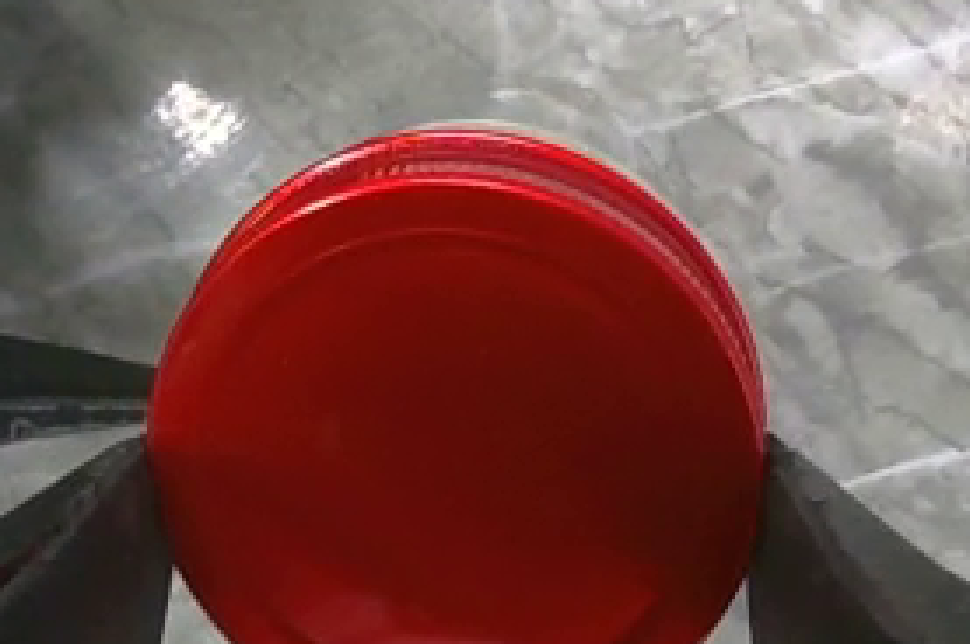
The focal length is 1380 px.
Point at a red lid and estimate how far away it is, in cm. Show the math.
Location: (456, 407)
Endpoints: (152, 435), (761, 435)
Size in pixels = 761 − 152 = 609 px
Physical size ≈ 6.0 cm
Depth = focal length × physical size / size in pixels = 1380 × 6.0 / 609 = 13.6 cm
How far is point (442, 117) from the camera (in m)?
0.254
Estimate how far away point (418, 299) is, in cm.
13.0
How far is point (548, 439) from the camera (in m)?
0.134
